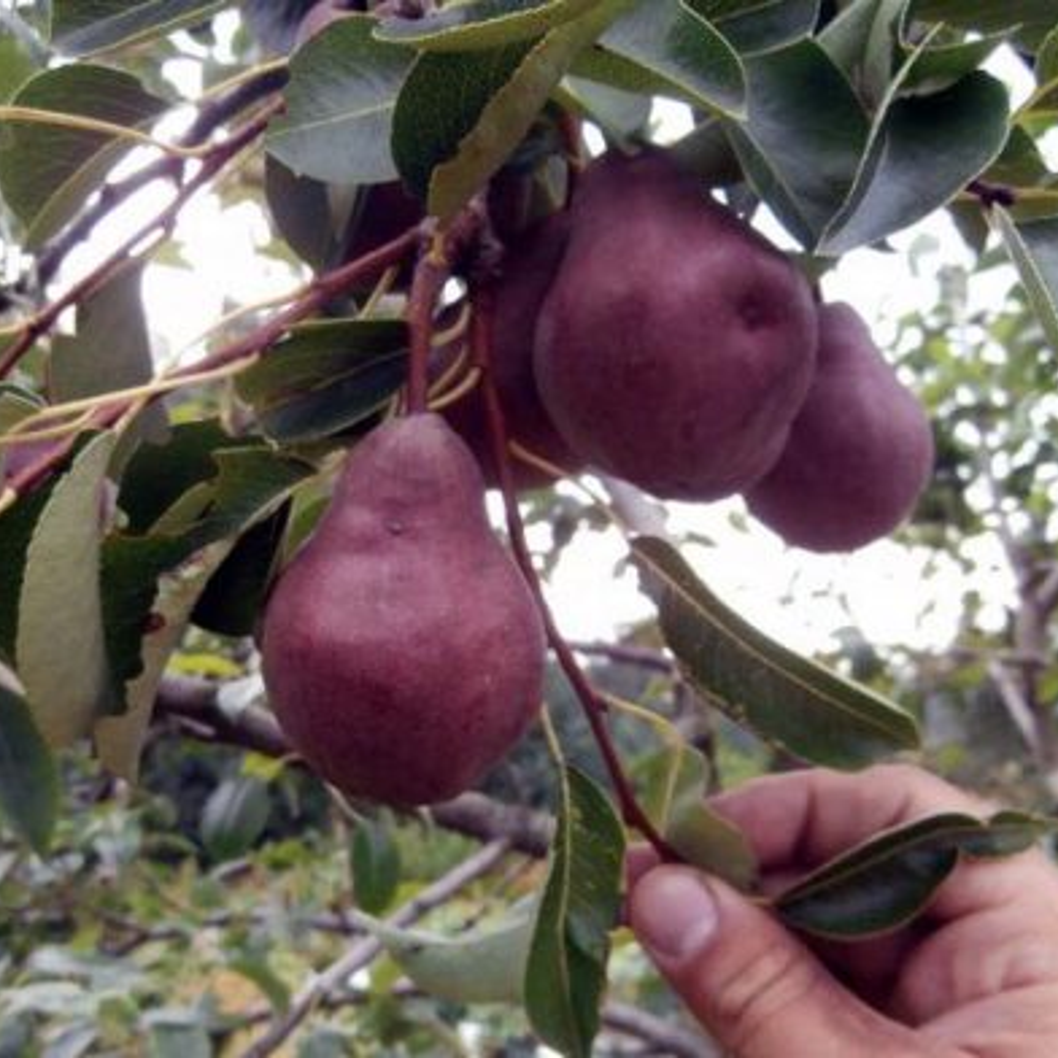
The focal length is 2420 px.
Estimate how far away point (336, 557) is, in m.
0.460
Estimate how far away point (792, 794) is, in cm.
64.0
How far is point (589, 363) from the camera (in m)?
0.464
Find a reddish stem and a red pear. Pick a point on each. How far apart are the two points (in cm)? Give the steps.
Reddish stem: pixel (109, 416), depth ~ 47.4 cm
Red pear: pixel (403, 627), depth ~ 44.8 cm
Gap across the image ~ 7.1 cm
Depth gap = 47.4 - 44.8 = 2.6 cm
Distance = sqrt(gap across the image**2 + depth gap**2) = sqrt(7.1**2 + 2.6**2) = 7.6 cm
